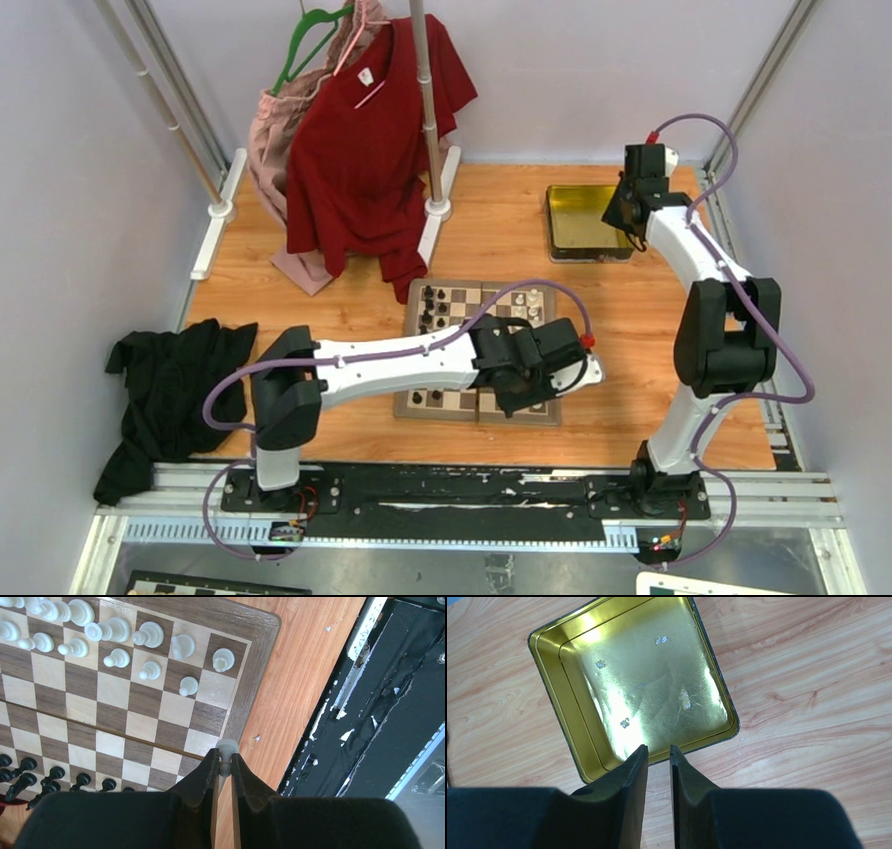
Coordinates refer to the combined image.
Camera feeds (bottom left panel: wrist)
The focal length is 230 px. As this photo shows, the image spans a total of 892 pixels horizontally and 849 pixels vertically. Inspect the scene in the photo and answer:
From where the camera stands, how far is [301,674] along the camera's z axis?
0.21 m

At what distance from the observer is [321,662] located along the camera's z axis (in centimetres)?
20.9

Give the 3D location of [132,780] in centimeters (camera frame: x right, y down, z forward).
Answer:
(-10.4, 6.6, 26.2)

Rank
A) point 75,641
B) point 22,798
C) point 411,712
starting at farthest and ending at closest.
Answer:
point 22,798 > point 411,712 > point 75,641

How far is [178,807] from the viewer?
3.5cm

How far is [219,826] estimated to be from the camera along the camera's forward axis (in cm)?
32.0

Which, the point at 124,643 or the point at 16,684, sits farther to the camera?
the point at 16,684

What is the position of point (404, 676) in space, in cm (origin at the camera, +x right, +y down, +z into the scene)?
(16.8, -4.3, 20.4)

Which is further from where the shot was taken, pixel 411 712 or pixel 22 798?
pixel 22 798

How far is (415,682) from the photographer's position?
0.20 meters

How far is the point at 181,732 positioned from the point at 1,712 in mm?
188

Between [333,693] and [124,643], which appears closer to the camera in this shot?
[124,643]

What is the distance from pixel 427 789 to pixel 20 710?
1.478 ft

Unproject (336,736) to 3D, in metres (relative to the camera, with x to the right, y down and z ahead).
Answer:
(0.122, 0.014, 0.240)

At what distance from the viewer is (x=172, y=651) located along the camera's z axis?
0.19m

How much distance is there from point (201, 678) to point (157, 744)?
87mm

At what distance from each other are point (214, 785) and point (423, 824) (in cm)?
33.4

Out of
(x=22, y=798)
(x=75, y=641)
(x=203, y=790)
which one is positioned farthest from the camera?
(x=22, y=798)

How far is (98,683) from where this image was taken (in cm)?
21.1

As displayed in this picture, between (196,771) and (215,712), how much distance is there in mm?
117

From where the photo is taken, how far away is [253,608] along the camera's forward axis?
0.568 feet

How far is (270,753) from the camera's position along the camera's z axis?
0.26 m

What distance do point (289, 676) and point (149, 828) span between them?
209mm
